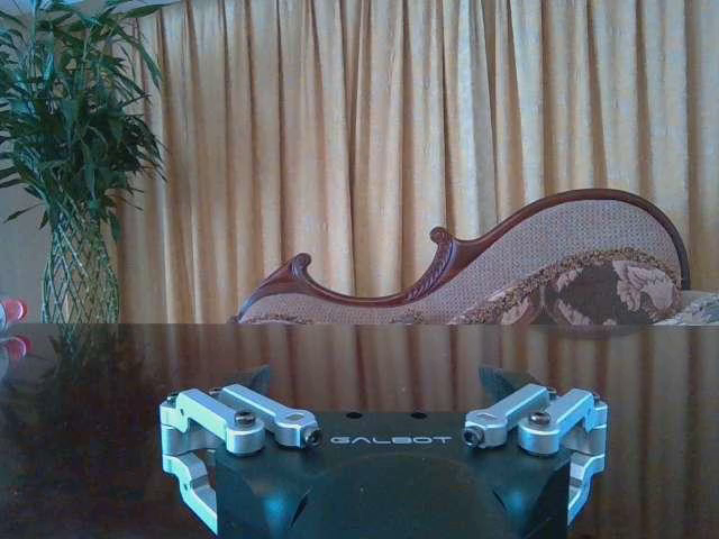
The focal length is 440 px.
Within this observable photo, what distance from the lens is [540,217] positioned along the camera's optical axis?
155.7 centimetres

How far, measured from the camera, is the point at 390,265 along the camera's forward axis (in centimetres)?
223.5

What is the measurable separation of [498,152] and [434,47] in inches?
23.60

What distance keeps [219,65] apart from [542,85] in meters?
1.688

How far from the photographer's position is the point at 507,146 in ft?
6.871

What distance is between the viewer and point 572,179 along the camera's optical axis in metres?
2.043

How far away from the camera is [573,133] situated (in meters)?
2.028

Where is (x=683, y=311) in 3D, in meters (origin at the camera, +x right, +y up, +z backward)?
(0.904, -0.108, -1.198)

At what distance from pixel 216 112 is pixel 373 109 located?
35.00 inches

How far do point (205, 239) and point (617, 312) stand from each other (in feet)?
6.694

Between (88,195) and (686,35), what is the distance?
2.676 m

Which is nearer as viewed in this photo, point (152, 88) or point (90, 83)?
point (90, 83)

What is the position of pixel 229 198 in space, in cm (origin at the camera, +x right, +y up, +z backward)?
(-69.4, 41.3, -244.6)

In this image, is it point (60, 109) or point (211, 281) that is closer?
point (60, 109)

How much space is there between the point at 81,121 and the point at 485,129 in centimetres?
176.8

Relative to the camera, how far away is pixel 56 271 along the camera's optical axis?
1.884m

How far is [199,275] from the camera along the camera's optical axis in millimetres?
2467

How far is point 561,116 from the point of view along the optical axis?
203.9 centimetres

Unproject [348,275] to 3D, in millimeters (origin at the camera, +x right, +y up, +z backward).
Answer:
(-29, -17, -2260)

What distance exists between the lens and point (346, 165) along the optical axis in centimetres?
224.6
